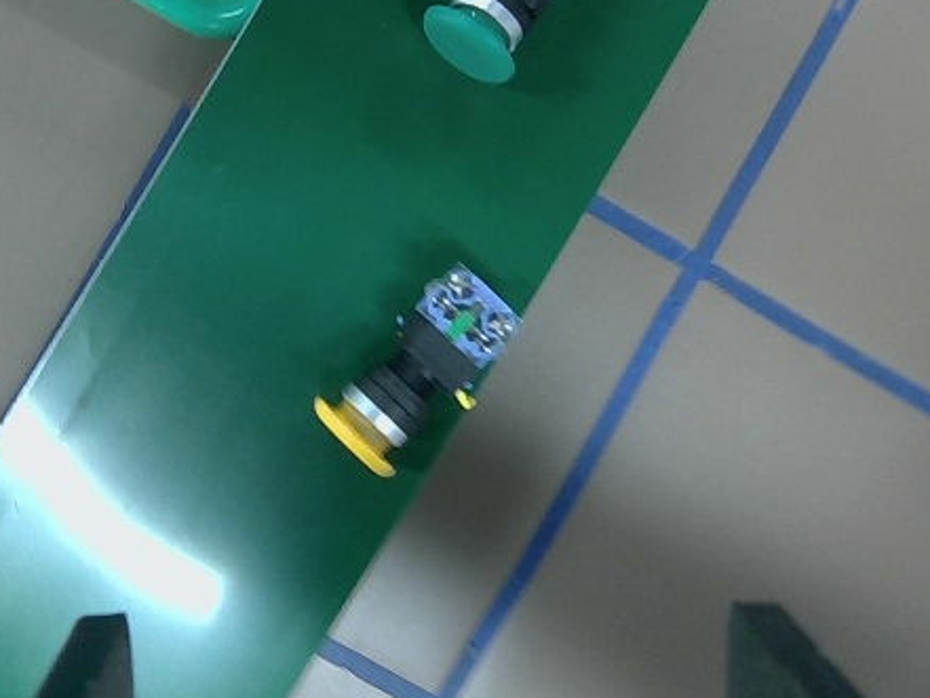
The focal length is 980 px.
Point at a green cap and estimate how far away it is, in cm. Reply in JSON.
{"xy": [469, 39], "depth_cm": 34.8}
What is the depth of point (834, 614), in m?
0.473
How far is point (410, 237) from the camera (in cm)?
36.9
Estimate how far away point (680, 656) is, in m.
0.467
